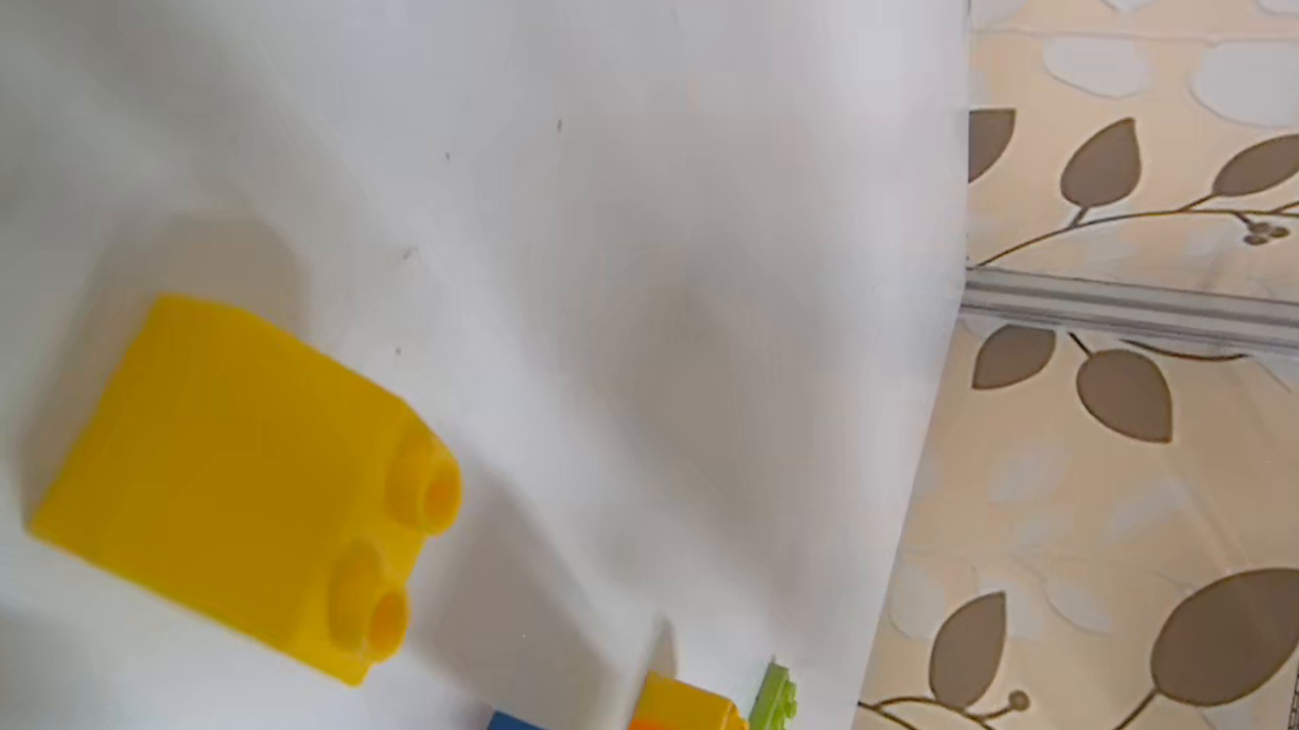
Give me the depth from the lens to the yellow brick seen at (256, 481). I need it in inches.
Roughly 4.0 in
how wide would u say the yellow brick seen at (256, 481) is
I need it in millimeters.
Roughly 40 mm
